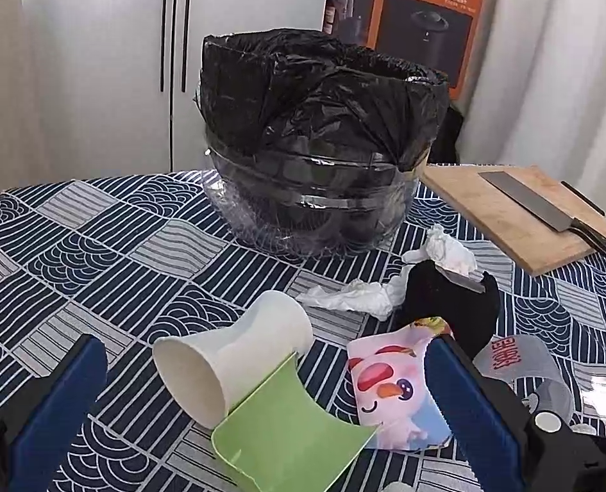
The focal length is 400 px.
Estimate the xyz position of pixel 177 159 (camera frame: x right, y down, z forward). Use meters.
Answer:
(-0.424, -0.295, 1.271)

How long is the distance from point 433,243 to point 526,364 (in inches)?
7.38

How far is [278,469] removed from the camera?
0.195 meters

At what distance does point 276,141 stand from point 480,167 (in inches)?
19.26

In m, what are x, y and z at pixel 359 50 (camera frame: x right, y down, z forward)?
(0.075, -0.241, 0.445)

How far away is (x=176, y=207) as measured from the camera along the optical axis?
42.3 centimetres

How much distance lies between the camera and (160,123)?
3.842 ft

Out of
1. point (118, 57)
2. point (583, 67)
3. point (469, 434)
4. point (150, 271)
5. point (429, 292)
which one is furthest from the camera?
point (118, 57)

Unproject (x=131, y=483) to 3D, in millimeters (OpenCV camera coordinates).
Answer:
(-98, 145, 189)

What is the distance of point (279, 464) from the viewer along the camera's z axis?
197 mm

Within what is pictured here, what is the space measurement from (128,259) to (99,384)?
0.896 ft

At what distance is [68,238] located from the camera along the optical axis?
1.154 feet

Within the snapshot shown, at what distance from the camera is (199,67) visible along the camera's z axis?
110.5 centimetres

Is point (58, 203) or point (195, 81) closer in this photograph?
point (58, 203)

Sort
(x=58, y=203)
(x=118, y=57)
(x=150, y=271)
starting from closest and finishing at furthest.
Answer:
(x=150, y=271), (x=58, y=203), (x=118, y=57)

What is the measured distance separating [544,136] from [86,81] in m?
1.391

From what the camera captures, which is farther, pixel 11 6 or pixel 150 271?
pixel 11 6

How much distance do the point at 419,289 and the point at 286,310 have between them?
0.105 meters

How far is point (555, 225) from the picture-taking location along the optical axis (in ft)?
1.639

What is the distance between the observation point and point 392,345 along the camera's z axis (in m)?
0.278

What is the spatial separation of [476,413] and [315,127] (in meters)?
0.230

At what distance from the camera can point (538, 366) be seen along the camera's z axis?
0.728 ft

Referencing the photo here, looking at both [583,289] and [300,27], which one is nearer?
[583,289]
